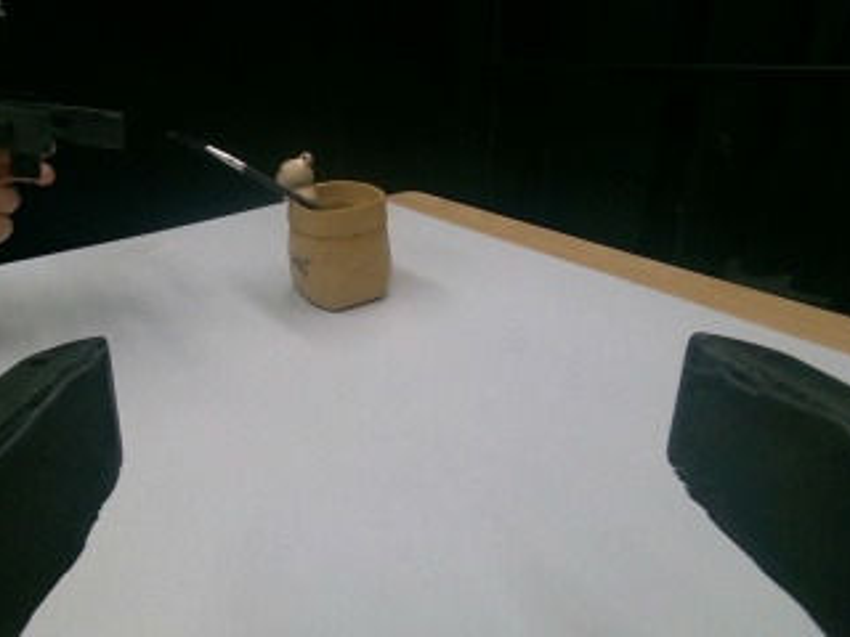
**Check whether the width of the tan cup is under 33 mm. Format: JSON**
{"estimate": false}

**How far off is the tan cup from whoever took this picture? [millimeters] Format: JSON**
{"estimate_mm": 409}

